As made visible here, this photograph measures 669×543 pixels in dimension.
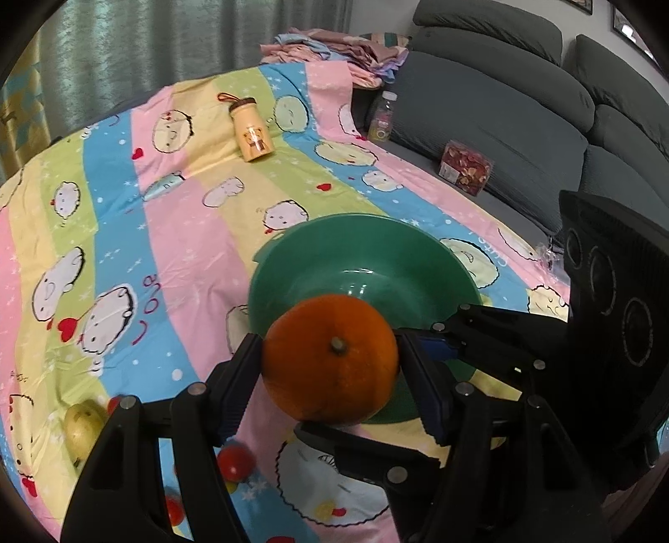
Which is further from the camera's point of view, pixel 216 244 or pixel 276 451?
pixel 216 244

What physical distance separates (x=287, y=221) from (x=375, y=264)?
0.481 ft

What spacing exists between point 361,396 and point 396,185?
0.476 meters

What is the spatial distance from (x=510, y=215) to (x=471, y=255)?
11.77 inches

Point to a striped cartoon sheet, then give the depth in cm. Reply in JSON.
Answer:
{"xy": [176, 234], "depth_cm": 33.0}

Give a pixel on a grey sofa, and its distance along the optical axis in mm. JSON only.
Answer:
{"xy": [502, 125], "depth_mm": 486}

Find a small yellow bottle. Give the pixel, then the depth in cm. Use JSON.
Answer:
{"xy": [251, 134], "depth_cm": 44.8}

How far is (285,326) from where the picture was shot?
0.106 metres

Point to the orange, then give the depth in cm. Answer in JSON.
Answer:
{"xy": [330, 359], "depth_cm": 9.3}

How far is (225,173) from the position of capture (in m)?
0.454

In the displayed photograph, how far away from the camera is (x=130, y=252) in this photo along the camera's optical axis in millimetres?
301

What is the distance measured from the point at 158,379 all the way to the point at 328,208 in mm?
341

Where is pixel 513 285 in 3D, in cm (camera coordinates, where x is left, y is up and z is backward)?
(-28.9, -1.9, -34.4)

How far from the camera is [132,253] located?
30.0 cm

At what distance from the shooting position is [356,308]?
0.112 m

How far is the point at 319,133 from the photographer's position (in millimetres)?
626

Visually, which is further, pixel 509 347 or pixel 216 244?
pixel 216 244

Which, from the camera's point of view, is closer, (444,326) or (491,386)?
(444,326)

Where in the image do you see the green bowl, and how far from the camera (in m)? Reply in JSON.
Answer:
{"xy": [335, 247], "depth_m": 0.285}

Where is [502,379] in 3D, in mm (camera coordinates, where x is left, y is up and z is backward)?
(-86, -55, -103)

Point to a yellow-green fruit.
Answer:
(82, 426)

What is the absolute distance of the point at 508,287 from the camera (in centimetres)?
33.9

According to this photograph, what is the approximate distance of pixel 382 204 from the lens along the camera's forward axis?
0.436m
